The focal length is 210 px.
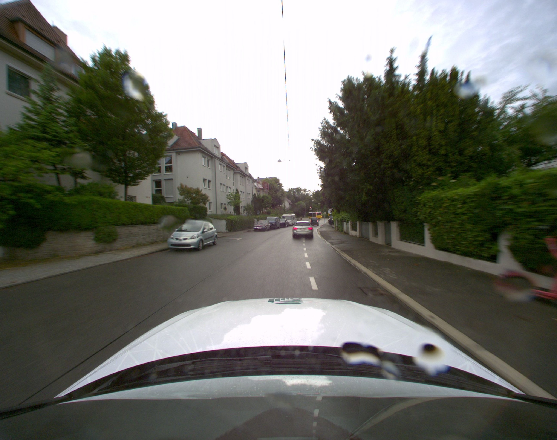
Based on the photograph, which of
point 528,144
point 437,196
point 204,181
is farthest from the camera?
point 204,181

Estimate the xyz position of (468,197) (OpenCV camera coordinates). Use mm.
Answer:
(4609, -527, 5160)

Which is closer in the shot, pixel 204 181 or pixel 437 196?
pixel 437 196

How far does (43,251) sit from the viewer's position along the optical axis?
8811 mm

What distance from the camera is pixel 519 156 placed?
26.3 feet

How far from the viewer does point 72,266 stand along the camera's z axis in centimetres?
691

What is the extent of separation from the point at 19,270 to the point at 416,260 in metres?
12.5

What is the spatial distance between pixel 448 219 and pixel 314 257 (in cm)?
460

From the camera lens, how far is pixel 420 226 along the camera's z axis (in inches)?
301

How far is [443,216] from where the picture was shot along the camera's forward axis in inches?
242

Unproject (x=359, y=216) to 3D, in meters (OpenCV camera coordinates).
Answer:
(6.02, -0.18, 16.19)

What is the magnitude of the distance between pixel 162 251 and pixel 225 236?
8.67 metres

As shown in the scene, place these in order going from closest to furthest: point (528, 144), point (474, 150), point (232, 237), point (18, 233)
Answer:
1. point (474, 150)
2. point (528, 144)
3. point (18, 233)
4. point (232, 237)

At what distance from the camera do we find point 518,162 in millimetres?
6821

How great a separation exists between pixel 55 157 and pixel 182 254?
6.06 m

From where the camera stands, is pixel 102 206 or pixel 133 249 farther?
pixel 133 249

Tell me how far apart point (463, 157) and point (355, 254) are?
4895 millimetres

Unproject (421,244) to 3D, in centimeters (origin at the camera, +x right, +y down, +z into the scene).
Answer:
(527, 95, 790)

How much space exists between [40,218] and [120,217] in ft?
8.63

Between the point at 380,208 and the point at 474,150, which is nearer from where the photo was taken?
the point at 474,150

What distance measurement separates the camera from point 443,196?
241 inches

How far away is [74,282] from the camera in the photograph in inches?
206

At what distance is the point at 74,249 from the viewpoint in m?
9.10
